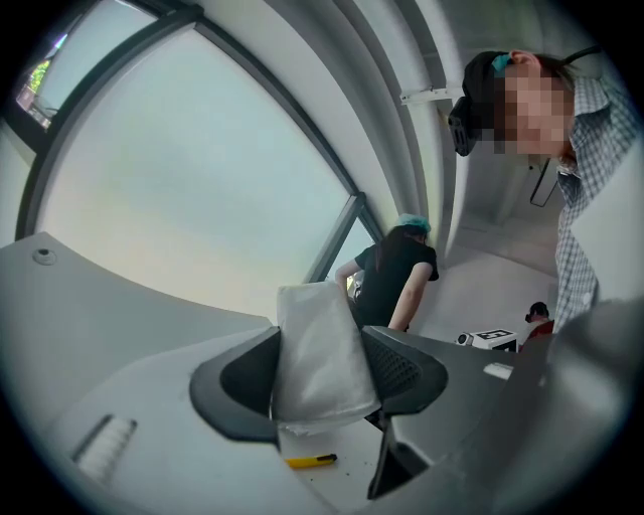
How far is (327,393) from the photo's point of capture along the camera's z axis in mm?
63

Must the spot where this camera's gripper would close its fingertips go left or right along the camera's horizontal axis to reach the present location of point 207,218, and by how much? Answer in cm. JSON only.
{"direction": "left", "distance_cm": 55.8}

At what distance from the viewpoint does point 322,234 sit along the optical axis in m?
1.193

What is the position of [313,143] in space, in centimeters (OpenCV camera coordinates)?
(-5.5, -75.0, 87.3)

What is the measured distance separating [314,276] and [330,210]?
53.2 cm

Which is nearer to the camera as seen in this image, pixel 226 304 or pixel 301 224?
pixel 226 304

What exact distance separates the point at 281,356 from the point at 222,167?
84.4cm

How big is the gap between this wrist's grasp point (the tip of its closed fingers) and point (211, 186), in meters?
0.812

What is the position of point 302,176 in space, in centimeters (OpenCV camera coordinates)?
(-12.7, -52.0, 92.2)

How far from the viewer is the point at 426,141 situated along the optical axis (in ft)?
2.253

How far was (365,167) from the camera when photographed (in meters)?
0.940

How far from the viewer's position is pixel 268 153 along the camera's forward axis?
0.725 meters

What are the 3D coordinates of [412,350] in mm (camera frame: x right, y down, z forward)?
(38, 40, 52)

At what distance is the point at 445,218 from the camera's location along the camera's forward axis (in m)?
1.464

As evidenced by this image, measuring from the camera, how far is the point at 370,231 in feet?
5.400

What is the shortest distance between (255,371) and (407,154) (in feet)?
4.333

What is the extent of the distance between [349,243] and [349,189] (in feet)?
1.775

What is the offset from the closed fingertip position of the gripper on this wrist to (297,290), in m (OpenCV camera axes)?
(-0.026, -0.028, 0.002)

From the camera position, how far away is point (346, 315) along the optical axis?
0.099 metres

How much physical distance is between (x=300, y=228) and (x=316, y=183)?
13.58 inches

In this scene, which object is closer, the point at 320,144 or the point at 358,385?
the point at 358,385

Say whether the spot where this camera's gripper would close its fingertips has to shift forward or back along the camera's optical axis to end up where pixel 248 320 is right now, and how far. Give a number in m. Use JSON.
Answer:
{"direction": "forward", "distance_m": 0.393}

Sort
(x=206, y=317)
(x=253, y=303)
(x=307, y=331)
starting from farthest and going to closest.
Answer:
(x=253, y=303) → (x=206, y=317) → (x=307, y=331)

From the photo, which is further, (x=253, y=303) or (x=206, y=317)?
(x=253, y=303)

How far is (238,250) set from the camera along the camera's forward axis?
2.559ft

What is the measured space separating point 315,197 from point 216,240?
696 millimetres

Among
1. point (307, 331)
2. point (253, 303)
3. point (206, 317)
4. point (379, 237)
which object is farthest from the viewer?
point (379, 237)
